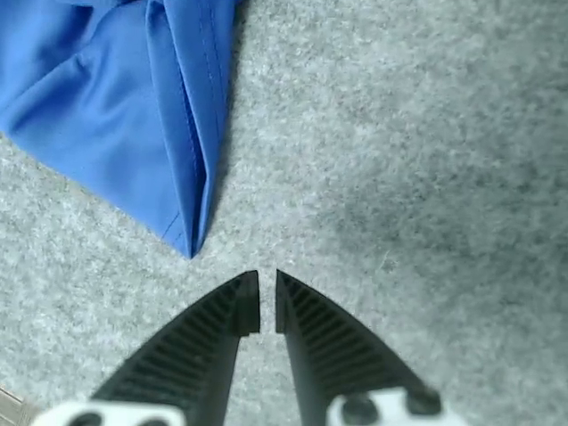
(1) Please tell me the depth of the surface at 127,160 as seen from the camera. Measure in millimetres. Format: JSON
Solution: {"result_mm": 162}
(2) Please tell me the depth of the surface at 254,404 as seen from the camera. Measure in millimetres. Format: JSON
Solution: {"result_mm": 175}
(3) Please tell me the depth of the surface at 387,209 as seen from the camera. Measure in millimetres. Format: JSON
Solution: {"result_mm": 149}
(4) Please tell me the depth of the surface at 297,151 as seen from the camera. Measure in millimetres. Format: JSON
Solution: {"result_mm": 153}
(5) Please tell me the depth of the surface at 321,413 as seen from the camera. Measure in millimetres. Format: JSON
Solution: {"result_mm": 78}
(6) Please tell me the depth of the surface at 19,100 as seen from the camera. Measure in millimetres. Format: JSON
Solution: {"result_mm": 161}
